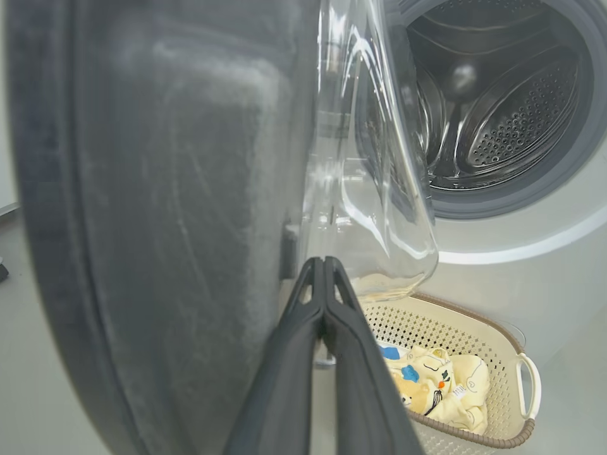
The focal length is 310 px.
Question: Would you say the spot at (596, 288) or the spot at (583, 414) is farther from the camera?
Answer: The spot at (583, 414)

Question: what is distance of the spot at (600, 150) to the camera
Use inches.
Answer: Roughly 14.2 inches

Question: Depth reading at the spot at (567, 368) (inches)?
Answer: Roughly 24.5 inches

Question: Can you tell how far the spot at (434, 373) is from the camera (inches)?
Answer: Roughly 19.3 inches

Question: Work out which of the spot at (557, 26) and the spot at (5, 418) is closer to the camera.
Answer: The spot at (557, 26)

